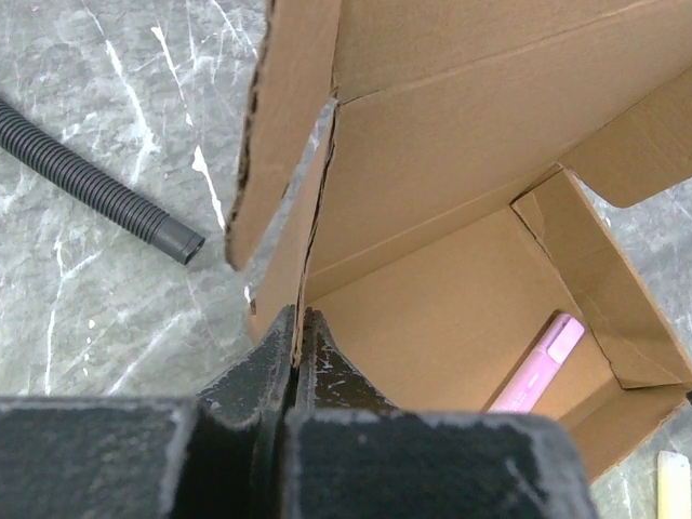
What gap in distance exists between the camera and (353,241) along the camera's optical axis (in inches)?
9.60

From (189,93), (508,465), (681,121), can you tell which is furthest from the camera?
(189,93)

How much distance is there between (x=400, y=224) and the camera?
26.5 cm

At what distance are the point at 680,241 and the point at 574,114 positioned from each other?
0.307 meters

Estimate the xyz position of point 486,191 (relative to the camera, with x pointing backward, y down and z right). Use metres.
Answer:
(-0.309, -0.044, 0.091)

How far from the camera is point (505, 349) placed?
0.366m

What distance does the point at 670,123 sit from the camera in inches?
11.25

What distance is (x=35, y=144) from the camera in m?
0.290

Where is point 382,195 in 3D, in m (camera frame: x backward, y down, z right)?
(-0.198, -0.027, 0.015)

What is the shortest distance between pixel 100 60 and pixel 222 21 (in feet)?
0.346

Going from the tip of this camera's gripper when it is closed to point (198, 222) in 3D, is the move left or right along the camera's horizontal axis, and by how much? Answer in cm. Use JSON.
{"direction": "left", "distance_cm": 9.3}

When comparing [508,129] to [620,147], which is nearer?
[508,129]

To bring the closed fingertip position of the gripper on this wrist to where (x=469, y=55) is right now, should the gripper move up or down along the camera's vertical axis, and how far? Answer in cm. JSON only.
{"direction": "up", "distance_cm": 7.3}

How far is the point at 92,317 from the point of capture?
0.952 ft

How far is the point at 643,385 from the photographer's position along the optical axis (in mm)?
363

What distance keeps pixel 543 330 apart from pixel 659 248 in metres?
0.167

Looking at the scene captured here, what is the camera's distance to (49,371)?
0.899 ft

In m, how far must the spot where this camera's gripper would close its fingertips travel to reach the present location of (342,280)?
0.170

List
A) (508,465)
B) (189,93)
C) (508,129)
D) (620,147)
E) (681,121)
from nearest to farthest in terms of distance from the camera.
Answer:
(508,465) → (508,129) → (681,121) → (620,147) → (189,93)

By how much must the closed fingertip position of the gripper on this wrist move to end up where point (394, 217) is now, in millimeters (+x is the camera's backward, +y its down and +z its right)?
(-97, -40, 38)

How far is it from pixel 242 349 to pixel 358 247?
115 millimetres

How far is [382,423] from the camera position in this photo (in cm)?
3.3

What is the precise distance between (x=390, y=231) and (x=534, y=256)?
7.41 inches

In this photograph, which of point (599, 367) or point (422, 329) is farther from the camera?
point (599, 367)

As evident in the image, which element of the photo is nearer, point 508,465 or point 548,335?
point 508,465

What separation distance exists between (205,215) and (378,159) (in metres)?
0.207

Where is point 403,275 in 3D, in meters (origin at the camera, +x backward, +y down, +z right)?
(-0.360, 0.012, 0.044)
